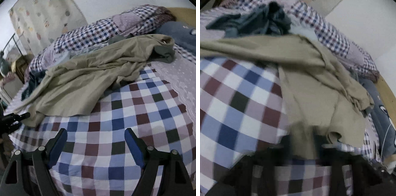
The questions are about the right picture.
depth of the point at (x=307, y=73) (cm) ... 25.9
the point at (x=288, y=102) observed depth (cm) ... 15.6
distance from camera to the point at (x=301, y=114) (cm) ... 15.8
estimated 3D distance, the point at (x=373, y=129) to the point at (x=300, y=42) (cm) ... 77.3
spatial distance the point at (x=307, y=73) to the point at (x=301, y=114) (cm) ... 14.3
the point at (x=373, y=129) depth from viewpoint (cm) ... 52.8
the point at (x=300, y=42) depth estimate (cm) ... 24.3
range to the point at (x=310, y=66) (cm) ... 24.1
